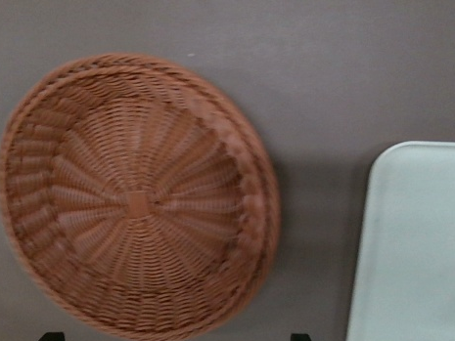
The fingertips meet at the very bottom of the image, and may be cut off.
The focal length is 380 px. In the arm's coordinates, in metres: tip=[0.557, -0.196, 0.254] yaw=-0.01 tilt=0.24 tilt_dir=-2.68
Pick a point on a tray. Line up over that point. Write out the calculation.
Tray: at (441, 271)
Where the gripper would land: (244, 206)
Error right in the image ≈ 0.197 m
Error up in the image ≈ -0.063 m
Image right, in the arm's axes = (cos(yaw), sin(yaw)) = (cos(-0.01), sin(-0.01)) = (1.000, -0.010)
Image up, in the arm's axes = (-sin(yaw), cos(yaw)) = (0.010, 1.000)
Move = error right × image right + error up × image up = 0.197 × (1.000, -0.010) + (-0.063) × (0.010, 1.000) = (0.196, -0.065) m
New position = tip + move = (0.557, -0.196) + (0.196, -0.065) = (0.753, -0.261) m
Distance to move = √(0.196² + (-0.065)²) = 0.206 m
Lined up already (within 0.02 m)? 0.206 ≥ 0.02, so no
